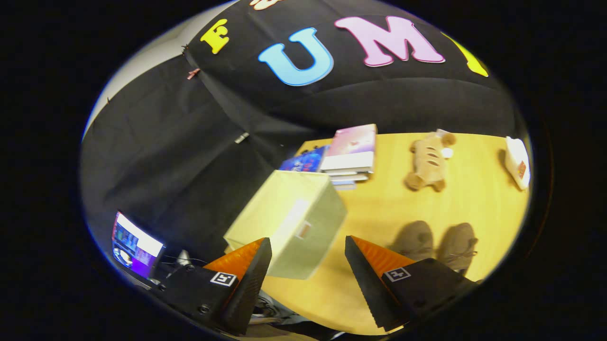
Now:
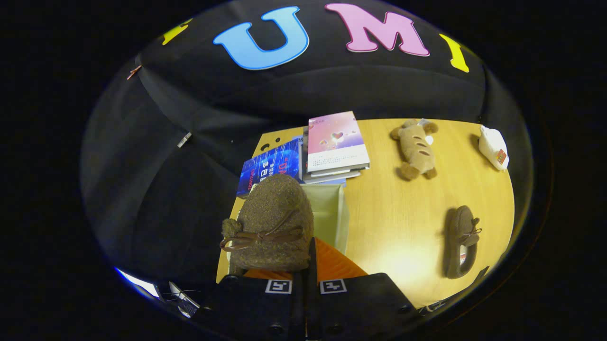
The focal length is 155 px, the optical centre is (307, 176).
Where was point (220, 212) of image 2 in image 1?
hidden
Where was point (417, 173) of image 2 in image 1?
[420, 183]
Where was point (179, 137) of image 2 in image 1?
[238, 135]
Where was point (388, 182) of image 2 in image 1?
[393, 189]
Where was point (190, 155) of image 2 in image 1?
[245, 151]
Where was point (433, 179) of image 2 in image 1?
[441, 192]
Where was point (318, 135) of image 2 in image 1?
[340, 143]
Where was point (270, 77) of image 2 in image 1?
[309, 93]
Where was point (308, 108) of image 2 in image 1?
[343, 121]
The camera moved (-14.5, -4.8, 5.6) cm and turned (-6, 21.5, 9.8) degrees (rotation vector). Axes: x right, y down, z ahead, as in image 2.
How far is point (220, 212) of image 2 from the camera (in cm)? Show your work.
Match in image 1: hidden, so can't triangulate
Estimated depth ≈ 80.8 cm
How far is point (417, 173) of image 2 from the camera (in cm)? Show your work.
Match in image 1: (420, 183)
Lens distortion: too large to triangulate
Estimated depth ≈ 34.0 cm
